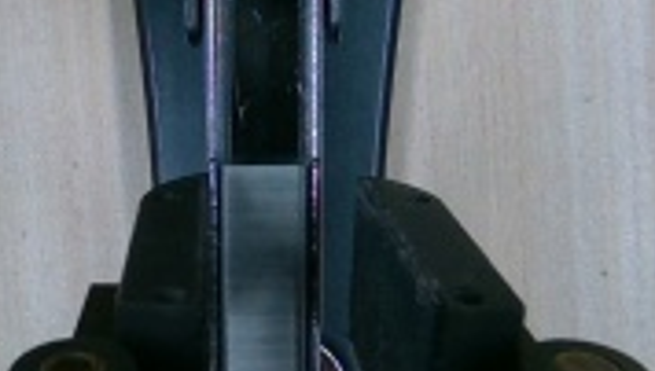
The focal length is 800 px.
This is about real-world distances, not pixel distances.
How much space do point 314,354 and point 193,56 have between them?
0.209 ft

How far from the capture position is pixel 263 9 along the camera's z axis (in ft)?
0.367

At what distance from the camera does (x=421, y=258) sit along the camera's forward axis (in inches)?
3.28

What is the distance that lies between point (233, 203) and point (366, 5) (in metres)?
0.057

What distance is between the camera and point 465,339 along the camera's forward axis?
0.250 feet

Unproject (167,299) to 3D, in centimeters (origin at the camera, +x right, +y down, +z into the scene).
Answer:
(-1.5, 1.1, 7.3)

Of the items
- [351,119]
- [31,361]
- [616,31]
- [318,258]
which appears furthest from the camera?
[616,31]

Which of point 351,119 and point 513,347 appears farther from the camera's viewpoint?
point 351,119

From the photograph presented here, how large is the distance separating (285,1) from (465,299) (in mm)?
53

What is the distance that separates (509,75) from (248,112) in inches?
2.84

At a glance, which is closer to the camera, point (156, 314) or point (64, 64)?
point (156, 314)

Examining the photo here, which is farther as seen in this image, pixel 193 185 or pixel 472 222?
pixel 472 222

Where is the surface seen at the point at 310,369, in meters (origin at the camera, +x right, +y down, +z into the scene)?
(-0.002, 0.021, 0.094)

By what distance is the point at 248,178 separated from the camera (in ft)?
0.304

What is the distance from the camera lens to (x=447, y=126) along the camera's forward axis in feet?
0.514

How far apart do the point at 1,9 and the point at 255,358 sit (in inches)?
3.76

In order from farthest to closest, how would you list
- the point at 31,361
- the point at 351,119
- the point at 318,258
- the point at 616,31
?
the point at 616,31 → the point at 351,119 → the point at 318,258 → the point at 31,361

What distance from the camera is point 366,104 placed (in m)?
0.137

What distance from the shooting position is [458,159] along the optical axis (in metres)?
0.157

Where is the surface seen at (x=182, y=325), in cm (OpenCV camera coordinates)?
(-1.3, 1.3, 7.3)

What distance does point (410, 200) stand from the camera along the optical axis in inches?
3.85

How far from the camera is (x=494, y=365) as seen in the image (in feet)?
0.254

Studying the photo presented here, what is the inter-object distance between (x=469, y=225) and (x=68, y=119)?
0.080m
